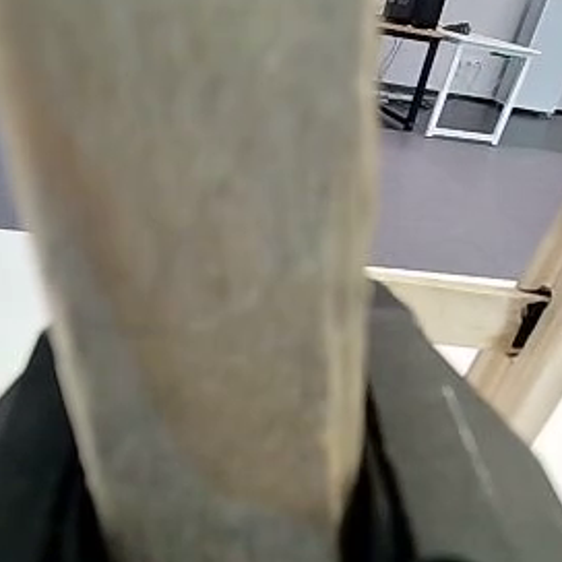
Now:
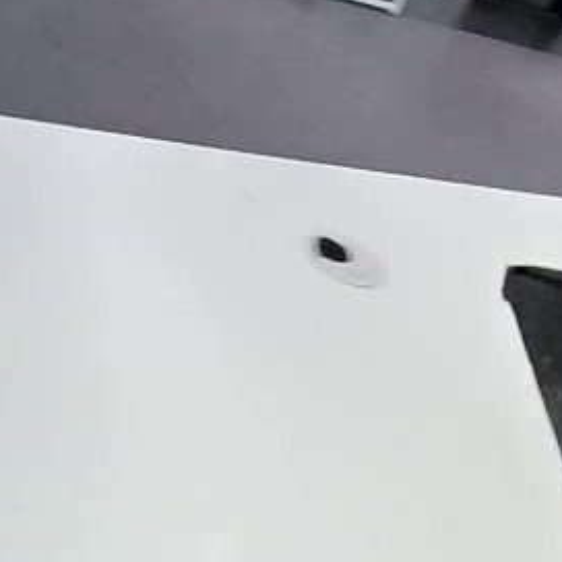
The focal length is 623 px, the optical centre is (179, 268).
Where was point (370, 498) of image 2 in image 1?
hidden
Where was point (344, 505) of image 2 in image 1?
hidden
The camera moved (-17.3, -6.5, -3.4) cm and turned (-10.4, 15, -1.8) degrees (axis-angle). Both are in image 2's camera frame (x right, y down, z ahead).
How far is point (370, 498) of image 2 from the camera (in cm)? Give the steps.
Same point in image 1: hidden, so can't triangulate
Estimated depth ≈ 29.5 cm
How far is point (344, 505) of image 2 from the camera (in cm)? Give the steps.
Same point in image 1: hidden, so can't triangulate
Estimated depth ≈ 28.9 cm
